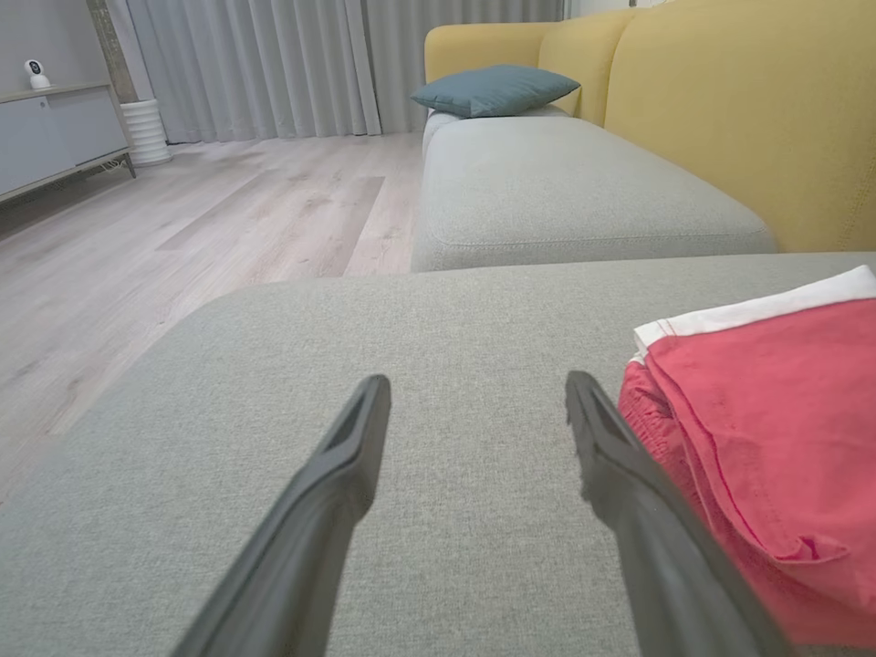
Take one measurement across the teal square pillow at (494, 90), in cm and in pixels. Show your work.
Real span ≈ 65.3 cm
Opposite edges: (411, 96), (579, 85)
Span in the image = sqrt((579 - 411)^2 + (96 - 85)^2) = 168 px
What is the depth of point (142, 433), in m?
0.289
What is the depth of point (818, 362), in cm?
20.0
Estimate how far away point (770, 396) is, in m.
0.197
